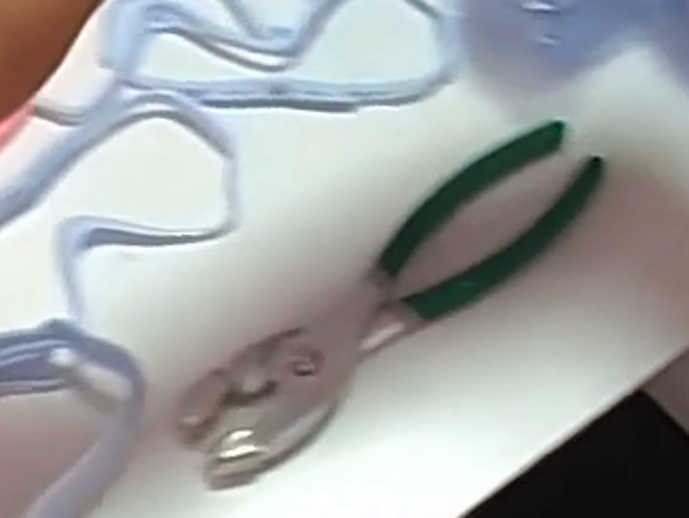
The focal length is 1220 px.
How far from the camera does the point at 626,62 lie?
52.6 cm

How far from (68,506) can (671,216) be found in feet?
0.865

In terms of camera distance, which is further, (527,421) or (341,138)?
(341,138)

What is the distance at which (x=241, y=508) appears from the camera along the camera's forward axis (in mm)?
419

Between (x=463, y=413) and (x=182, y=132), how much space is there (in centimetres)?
16.4

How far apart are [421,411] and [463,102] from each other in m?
0.143

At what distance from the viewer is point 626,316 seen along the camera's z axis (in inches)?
18.67

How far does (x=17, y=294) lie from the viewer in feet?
1.491

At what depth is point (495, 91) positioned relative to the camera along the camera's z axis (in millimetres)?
516

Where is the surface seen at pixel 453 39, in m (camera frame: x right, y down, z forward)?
(0.045, -0.090, 0.511)

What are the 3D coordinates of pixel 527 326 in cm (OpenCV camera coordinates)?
(7.0, 2.6, 46.6)

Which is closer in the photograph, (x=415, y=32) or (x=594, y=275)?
(x=594, y=275)

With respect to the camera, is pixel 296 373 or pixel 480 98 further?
pixel 480 98

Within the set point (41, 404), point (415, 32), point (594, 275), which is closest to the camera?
point (41, 404)

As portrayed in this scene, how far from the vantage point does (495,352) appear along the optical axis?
18.06 inches

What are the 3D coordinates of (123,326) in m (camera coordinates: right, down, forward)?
(-0.083, 0.025, 0.455)

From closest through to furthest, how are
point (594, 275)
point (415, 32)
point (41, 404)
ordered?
point (41, 404) < point (594, 275) < point (415, 32)

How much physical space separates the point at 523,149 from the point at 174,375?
0.170m

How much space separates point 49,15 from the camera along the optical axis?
25.7 centimetres

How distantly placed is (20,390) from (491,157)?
0.678 feet

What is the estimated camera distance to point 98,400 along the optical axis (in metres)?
0.438

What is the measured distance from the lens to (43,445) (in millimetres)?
422

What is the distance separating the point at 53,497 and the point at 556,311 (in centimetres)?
20.2
